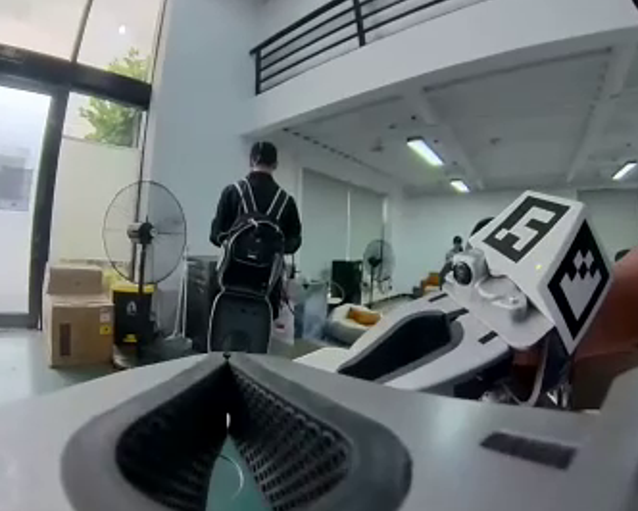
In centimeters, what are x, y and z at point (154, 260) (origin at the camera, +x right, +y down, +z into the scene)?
(-135.7, 7.3, 217.4)

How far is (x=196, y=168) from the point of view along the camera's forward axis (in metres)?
3.03

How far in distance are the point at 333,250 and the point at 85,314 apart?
14.565 feet

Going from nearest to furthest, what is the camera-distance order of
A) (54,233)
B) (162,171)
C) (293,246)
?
(293,246) → (54,233) → (162,171)

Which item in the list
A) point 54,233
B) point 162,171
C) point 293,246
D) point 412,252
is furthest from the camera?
point 412,252

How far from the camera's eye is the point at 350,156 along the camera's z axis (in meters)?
5.54

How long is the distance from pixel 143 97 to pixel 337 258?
14.323 ft

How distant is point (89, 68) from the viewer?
6.503ft

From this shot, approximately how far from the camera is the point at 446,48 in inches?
80.72

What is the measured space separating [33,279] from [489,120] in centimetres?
555.6

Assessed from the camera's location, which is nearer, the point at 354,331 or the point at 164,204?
the point at 164,204

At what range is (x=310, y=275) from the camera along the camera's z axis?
199.12 inches

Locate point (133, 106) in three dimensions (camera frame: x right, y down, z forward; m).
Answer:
(-2.007, -1.679, 2.510)

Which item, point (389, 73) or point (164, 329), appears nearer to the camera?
point (389, 73)

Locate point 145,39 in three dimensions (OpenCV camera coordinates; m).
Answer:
(-1.970, -2.667, 2.490)

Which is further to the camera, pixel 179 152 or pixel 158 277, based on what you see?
pixel 179 152

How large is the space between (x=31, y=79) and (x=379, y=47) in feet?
11.27

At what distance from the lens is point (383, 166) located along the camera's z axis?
607.7 centimetres

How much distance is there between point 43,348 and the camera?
1.70 m

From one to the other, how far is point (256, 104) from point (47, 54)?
258.5 cm

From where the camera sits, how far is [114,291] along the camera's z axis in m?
2.10

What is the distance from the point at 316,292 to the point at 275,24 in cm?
388.8

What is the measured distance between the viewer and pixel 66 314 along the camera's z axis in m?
1.59
